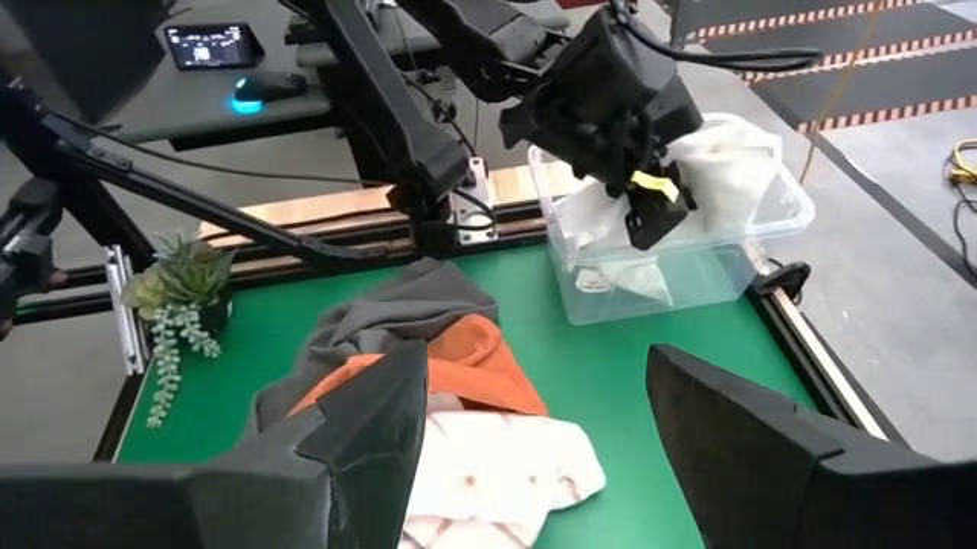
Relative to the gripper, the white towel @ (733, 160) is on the right.
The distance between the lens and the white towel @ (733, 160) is 46.4 cm.
